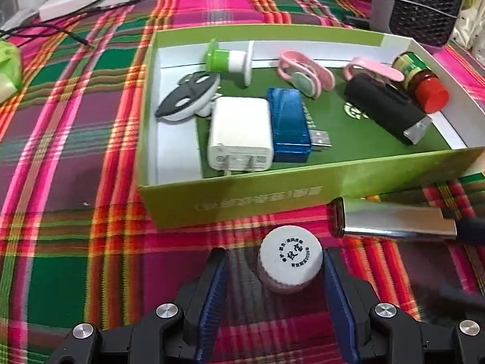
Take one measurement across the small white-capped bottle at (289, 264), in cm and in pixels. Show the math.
Physical size ≈ 2.9 cm
Opposite edges: (288, 293), (291, 225)
Apparent size = sqrt((291 - 288)^2 + (293 - 225)^2) = 68 px
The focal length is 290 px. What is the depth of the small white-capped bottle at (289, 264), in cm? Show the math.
Depth = focal length * physical size / apparent size = 290 * 2.9 / 68 = 12.4 cm
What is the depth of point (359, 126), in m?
0.192
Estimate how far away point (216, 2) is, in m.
0.318
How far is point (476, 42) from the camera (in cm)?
69.9
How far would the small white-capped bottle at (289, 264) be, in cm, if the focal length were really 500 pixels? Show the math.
Depth = focal length * physical size / apparent size = 500 * 2.9 / 68 = 21.3 cm
